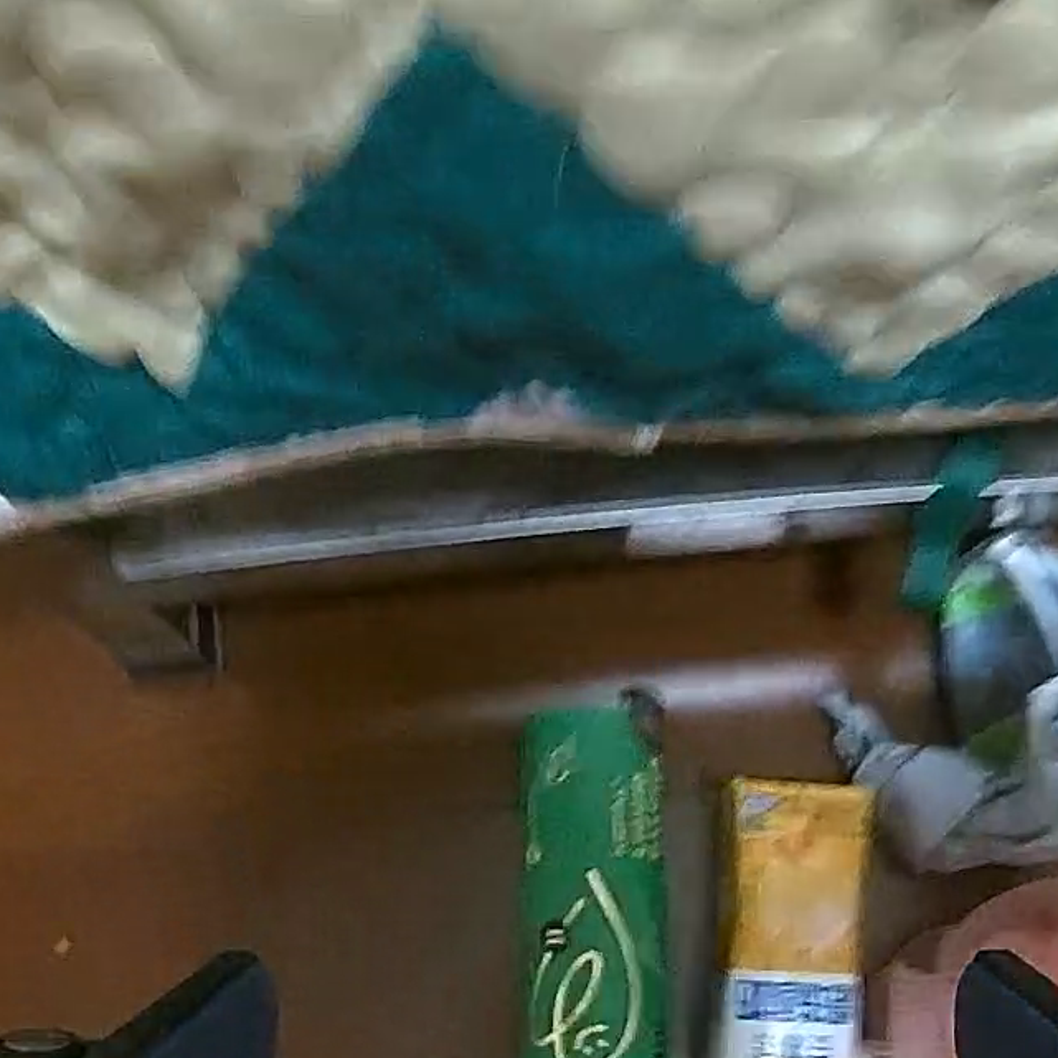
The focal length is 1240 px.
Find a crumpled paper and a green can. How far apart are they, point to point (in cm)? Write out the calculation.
Crumpled paper: at (1027, 755), depth ≈ 36.7 cm
Green can: at (598, 916), depth ≈ 39.4 cm
Gap across the image ≈ 14.3 cm
Depth gap = 39.4 - 36.7 = 2.7 cm
Distance = √(gap across the image² + depth gap²) = √(14.3² + 2.7²) = 14.6 cm
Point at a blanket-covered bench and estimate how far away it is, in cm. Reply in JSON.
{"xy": [466, 119], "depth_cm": 15.6}
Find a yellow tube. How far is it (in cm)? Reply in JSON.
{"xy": [791, 974], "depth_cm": 39.0}
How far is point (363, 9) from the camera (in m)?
0.135
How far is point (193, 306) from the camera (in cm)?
20.1
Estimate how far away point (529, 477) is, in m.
0.367
